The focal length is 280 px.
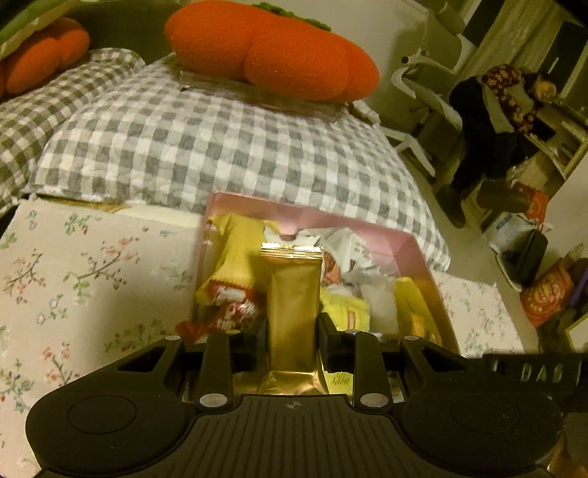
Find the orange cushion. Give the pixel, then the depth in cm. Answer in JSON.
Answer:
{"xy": [272, 52], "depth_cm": 26.1}

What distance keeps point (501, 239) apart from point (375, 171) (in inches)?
58.32

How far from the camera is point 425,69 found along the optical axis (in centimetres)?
122.1

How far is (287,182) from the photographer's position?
286mm

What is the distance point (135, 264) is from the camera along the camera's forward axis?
21.4 cm

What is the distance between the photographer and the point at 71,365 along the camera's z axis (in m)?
0.140

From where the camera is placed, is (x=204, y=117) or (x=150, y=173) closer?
(x=150, y=173)

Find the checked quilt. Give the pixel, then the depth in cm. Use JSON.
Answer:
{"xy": [221, 147], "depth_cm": 26.1}

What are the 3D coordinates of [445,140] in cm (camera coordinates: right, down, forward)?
(111.2, -83.9, 167.8)

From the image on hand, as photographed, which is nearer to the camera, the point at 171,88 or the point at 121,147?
the point at 121,147

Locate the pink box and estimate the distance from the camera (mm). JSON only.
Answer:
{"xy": [415, 250], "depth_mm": 319}

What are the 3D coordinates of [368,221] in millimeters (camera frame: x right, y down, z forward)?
(87, -40, 319)

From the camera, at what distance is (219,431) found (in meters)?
0.049

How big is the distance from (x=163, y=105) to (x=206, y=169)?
0.359 feet

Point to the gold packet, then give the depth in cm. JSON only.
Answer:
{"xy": [293, 294], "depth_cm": 13.2}

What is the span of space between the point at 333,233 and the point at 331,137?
6.07 inches

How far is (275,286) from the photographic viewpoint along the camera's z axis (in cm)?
13.2

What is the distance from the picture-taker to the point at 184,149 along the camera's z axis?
0.808 feet

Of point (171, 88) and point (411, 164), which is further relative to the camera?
point (411, 164)

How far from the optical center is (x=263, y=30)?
254 millimetres

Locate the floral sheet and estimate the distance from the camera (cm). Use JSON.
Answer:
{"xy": [74, 265], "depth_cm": 18.5}

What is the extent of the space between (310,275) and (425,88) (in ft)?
5.347
